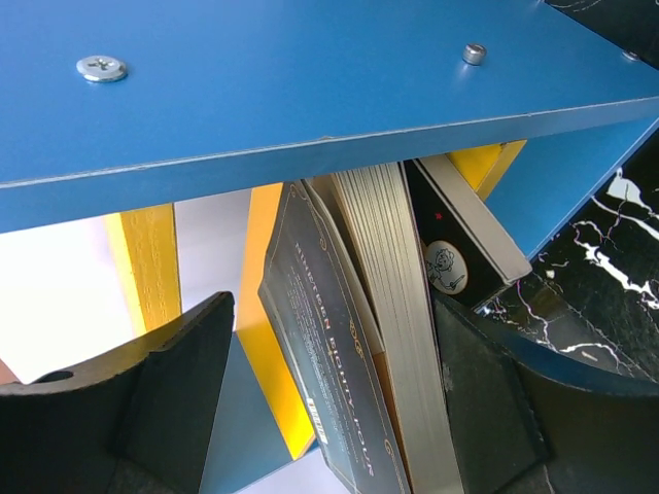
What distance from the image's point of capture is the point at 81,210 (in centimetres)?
8.2

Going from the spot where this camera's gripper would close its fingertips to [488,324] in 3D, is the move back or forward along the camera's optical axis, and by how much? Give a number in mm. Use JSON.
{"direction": "back", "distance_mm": 41}

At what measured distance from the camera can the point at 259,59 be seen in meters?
0.12

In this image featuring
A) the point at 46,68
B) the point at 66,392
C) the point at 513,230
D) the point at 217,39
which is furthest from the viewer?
the point at 513,230

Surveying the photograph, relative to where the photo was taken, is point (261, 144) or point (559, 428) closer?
point (559, 428)

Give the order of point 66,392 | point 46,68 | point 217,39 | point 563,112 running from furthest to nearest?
point 563,112
point 217,39
point 46,68
point 66,392

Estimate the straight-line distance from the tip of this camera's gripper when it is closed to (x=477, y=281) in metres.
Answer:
0.06

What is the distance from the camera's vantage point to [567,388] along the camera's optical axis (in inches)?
2.47

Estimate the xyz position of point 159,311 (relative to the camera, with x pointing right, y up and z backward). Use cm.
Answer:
(-5.3, -1.8, -12.1)

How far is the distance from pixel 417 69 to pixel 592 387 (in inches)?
4.61

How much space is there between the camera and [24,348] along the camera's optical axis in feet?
1.50

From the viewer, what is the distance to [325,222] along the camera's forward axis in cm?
14.3

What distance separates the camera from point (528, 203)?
0.29 meters

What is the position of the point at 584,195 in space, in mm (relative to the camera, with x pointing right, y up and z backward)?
(162, 36, -258)

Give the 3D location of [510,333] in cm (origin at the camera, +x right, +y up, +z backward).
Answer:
(4.5, -2.1, -10.2)

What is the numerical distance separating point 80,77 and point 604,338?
327 millimetres

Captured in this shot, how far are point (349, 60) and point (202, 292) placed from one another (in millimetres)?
717

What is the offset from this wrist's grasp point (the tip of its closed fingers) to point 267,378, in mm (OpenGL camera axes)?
(-85, -146, -376)

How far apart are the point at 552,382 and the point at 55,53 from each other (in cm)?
13.1

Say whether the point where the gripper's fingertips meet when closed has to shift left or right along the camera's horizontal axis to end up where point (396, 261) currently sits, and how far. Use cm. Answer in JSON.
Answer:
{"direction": "right", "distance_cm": 2.3}

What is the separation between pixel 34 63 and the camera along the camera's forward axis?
0.307ft

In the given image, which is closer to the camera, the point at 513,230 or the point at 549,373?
the point at 549,373

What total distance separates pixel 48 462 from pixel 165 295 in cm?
6.3

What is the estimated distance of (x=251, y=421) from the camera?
0.53 m

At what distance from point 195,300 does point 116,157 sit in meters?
0.75

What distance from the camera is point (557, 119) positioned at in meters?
0.16

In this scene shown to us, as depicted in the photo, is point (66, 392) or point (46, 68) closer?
point (66, 392)
